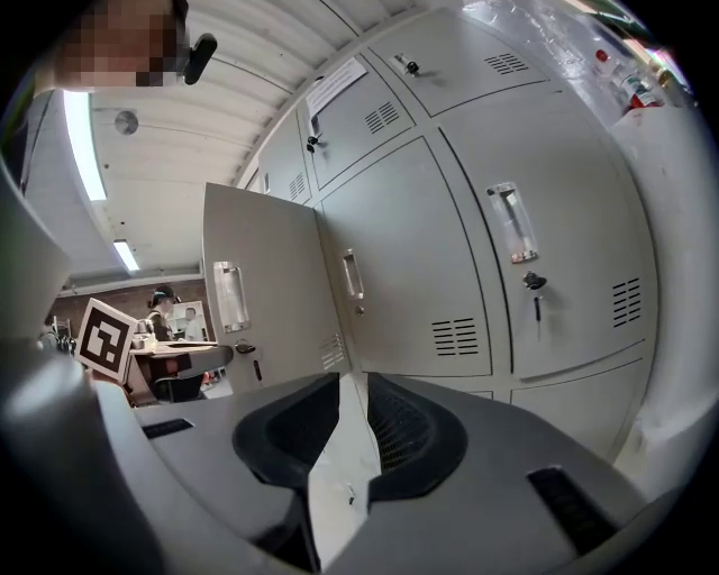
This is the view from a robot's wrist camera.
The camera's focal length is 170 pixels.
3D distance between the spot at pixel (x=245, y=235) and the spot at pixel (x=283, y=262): 0.09 m
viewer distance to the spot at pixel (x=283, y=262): 0.32 m
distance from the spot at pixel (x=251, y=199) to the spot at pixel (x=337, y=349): 0.37 m
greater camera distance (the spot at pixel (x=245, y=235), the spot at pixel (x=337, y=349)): the spot at pixel (x=337, y=349)
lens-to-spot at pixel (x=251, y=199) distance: 0.28 m
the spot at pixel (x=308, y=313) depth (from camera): 0.34 m
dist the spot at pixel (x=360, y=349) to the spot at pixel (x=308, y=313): 0.14 m
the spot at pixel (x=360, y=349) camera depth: 0.36 m
